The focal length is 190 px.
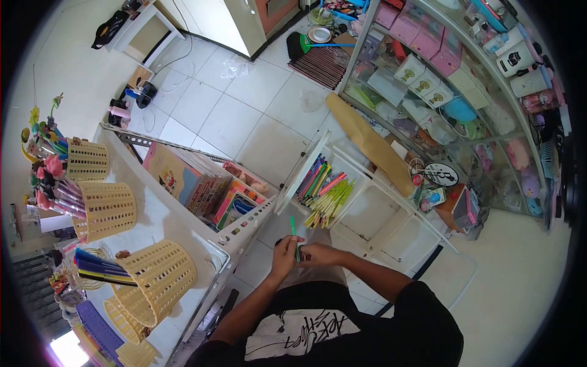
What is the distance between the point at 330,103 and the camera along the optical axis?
1.19 meters

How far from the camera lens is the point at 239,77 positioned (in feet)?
4.18

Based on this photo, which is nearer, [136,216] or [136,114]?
[136,216]

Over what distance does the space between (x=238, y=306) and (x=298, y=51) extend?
1.60 m

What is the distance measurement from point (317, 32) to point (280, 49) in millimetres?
333

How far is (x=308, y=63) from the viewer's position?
1.24 m

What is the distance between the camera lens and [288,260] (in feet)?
1.54

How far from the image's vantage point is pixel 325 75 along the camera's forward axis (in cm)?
123.2

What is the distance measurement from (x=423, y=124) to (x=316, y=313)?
1027 mm

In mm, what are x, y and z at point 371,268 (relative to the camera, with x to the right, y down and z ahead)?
(224, 242, 435)

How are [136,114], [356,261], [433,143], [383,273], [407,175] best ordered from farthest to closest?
[136,114] > [407,175] > [433,143] > [356,261] > [383,273]

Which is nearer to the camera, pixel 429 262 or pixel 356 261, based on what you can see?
pixel 356 261

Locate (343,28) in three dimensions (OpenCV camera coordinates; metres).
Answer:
(0.462, -1.283, 1.169)

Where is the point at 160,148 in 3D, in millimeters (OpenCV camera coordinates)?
(-370, -89, 442)

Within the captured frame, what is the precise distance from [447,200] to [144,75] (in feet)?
9.50

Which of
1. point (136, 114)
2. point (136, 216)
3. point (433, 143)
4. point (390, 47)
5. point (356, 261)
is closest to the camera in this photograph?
point (136, 216)

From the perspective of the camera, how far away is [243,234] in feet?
0.95

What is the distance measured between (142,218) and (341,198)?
771mm

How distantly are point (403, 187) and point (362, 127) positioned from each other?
50.7 centimetres

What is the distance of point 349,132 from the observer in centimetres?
118.9

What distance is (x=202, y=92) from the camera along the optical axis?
4.274ft

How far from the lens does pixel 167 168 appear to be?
441 millimetres

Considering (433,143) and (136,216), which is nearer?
(136,216)
